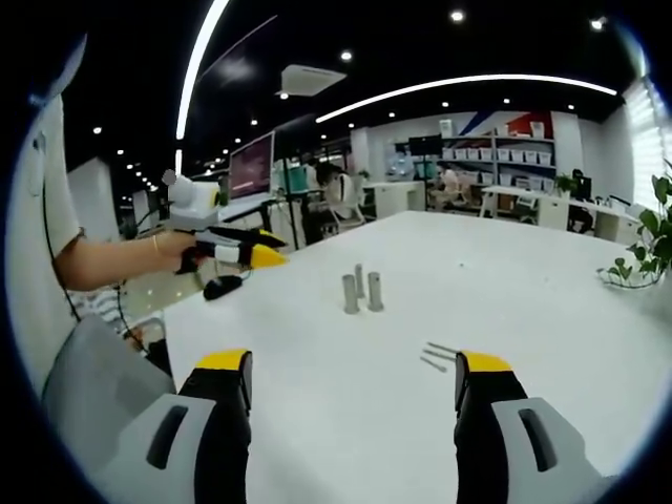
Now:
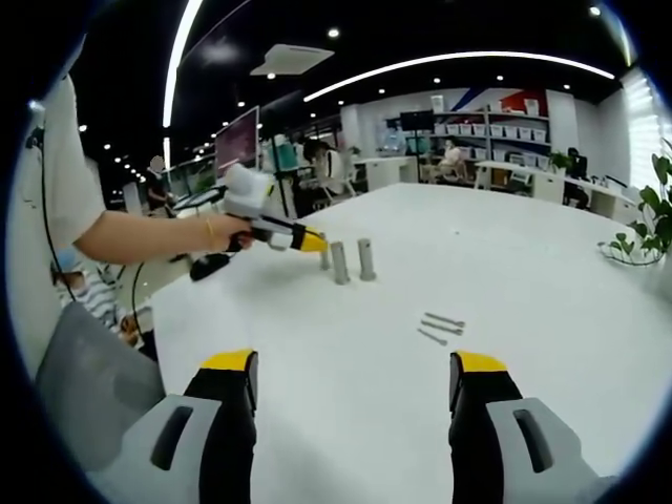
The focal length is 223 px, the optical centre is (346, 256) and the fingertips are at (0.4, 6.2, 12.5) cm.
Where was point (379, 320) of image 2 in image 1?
[385, 348]
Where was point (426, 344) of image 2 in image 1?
[427, 371]
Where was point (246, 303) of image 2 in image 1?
[259, 326]
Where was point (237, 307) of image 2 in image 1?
[251, 329]
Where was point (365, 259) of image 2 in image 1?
[374, 291]
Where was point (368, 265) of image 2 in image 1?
[376, 296]
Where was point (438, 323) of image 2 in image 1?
[439, 352]
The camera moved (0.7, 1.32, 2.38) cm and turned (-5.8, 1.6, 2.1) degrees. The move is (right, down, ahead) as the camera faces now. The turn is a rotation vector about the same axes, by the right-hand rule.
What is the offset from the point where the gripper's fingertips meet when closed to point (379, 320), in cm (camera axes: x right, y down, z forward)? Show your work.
Match in image 1: (385, 348)
Lens distortion: small
Without the rotation = (385, 348) rotated by (5.8, -1.6, -2.1) degrees = (380, 321)
Disparity in x = 380 − 379 = 1 px, too small to triangulate
Depth by eye ≈ 26.1 cm
Right of the camera ≈ 4.0 cm
Down from the camera ≈ 7.8 cm
Offset = (right, down, depth) − fingertips = (4.0, 7.8, 26.1) − (0.4, 6.2, 12.5) = (3.6, 1.6, 13.6) cm
Between the fingers? no
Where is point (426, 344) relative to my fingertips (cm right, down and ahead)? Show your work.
Match in image 1: (427, 371)
Lens distortion: too large to triangulate
Depth by eye ≈ 21.5 cm
Right of the camera ≈ 8.5 cm
Down from the camera ≈ 9.4 cm
Offset = (right, down, depth) − fingertips = (8.5, 9.4, 21.5) − (0.4, 6.2, 12.5) = (8.1, 3.2, 9.0) cm
Between the fingers? no
